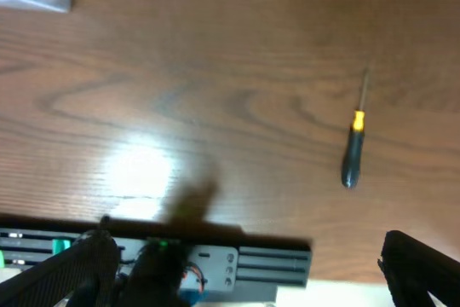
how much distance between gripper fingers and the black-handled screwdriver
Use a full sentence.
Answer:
The distance from the fingertips to the black-handled screwdriver is 290 mm.
